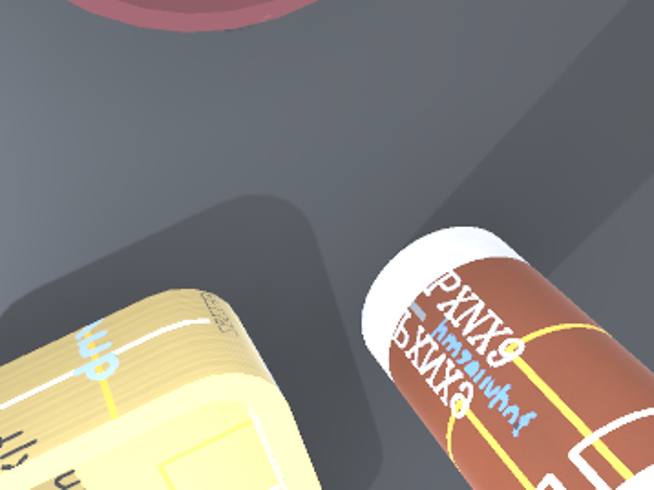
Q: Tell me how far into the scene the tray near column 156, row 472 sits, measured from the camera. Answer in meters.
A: 0.229 m
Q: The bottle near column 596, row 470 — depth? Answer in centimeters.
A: 17.0 cm
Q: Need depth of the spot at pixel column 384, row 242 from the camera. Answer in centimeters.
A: 22.6 cm
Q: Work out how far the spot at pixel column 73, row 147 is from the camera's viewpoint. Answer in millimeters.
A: 180 mm
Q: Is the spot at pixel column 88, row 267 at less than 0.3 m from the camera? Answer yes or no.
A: yes
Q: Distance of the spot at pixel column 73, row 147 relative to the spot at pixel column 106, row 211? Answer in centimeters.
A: 1.7 cm
